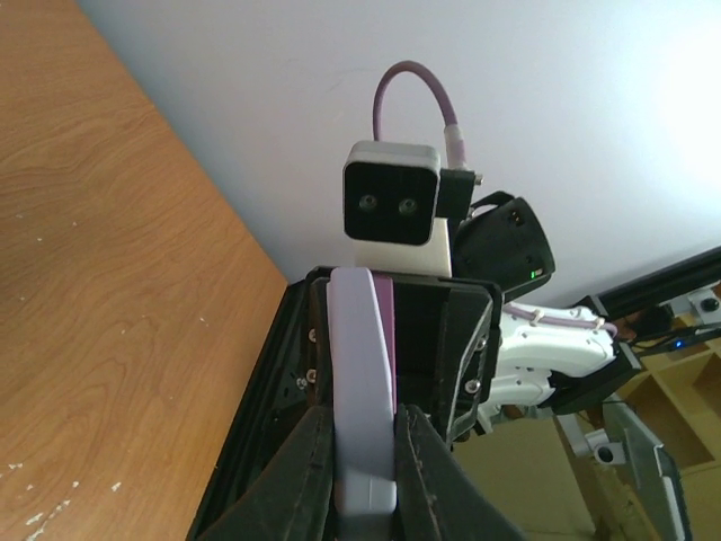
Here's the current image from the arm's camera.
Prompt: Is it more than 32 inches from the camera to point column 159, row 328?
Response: No

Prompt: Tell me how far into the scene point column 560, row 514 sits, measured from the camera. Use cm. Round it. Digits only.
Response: 270

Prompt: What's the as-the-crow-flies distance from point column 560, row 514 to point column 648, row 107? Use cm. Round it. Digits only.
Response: 285

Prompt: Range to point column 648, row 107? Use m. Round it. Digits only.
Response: 0.61

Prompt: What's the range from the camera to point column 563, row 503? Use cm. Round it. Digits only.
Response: 274

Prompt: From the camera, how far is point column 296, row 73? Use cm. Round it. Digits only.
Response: 62

